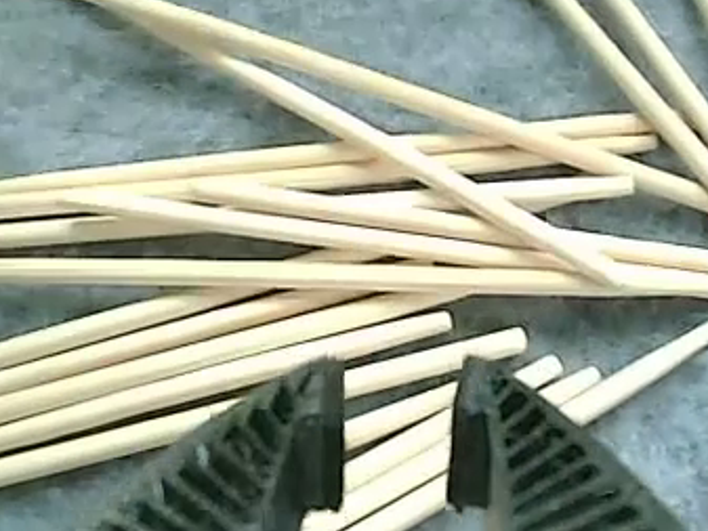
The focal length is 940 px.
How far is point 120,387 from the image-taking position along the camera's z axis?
20.4 cm

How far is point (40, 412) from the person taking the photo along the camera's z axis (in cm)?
20.3

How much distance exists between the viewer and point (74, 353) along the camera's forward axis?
8.13 inches

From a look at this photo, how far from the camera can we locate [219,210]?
0.215 meters

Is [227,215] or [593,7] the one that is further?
[593,7]

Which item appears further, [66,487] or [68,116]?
[68,116]

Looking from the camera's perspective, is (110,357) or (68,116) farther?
(68,116)

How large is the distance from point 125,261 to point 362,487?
71mm

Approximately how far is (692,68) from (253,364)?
0.431 feet

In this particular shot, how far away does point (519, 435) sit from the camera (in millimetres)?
112

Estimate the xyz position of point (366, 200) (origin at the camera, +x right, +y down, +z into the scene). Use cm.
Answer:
(0.3, -1.5, 21.6)

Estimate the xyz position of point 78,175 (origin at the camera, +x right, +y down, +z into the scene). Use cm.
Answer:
(-6.3, -2.1, 22.0)

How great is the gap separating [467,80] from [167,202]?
3.12 inches

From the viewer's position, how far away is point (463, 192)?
21.3 centimetres

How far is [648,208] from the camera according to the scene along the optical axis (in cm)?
22.2

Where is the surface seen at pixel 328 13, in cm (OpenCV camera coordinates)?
(-0.7, -6.5, 24.0)

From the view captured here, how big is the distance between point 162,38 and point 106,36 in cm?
1.5

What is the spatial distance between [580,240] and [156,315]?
0.096 metres

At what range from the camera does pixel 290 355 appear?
0.678 ft

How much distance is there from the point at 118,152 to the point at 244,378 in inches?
2.53

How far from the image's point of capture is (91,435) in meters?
0.202
